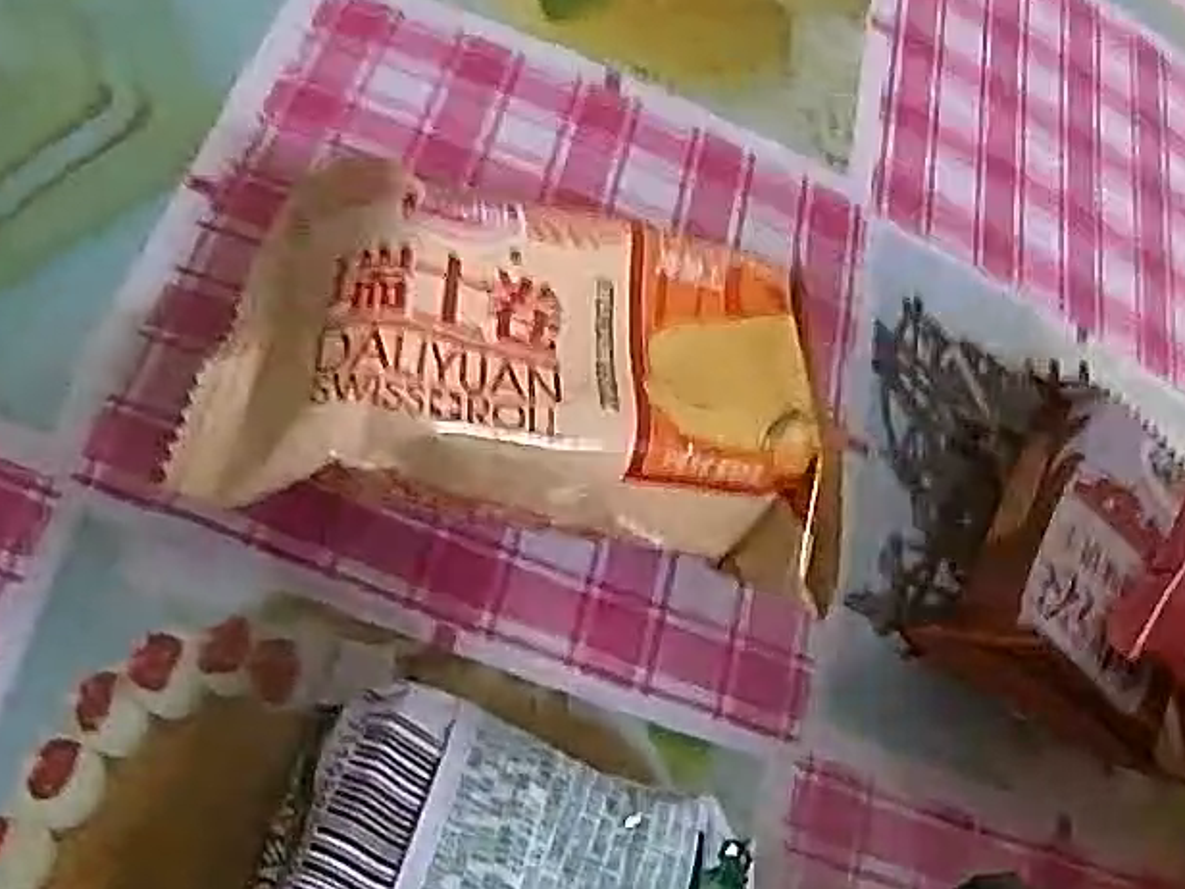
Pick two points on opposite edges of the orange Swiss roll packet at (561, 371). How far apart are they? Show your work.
Real size ≈ 8.8 cm
Edges: (230, 325), (821, 408)
Apparent size = √((821 - 230)² + (408 - 325)²) = 597 px
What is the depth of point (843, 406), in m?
0.217
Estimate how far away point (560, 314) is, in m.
0.161
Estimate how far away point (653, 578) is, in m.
0.193
